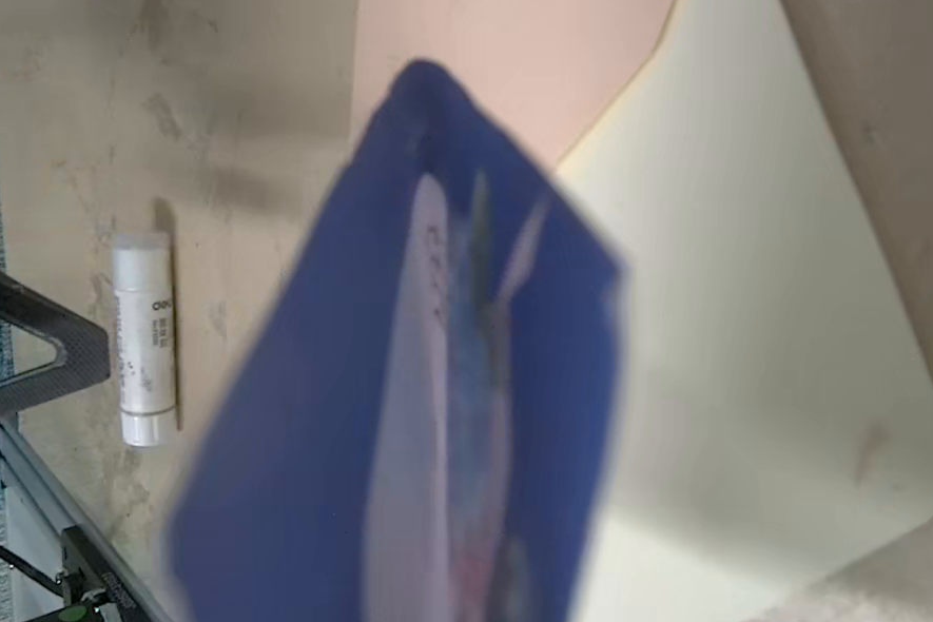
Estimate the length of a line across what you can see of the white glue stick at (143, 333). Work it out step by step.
Physical size ≈ 9.4 cm
Opposite edges: (141, 234), (147, 446)
Size in pixels = √((147 − 141)² + (446 − 234)²) = 212 px
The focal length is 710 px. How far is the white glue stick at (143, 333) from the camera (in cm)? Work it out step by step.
Distance from the camera = focal length × physical size / size in pixels = 710 × 9.4 / 212 = 31.5 cm
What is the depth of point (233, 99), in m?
0.280
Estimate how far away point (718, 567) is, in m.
0.152
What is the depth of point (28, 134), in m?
0.489
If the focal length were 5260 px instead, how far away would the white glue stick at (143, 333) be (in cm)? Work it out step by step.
Distance from the camera = focal length × physical size / size in pixels = 5260 × 9.4 / 212 = 233.2 cm
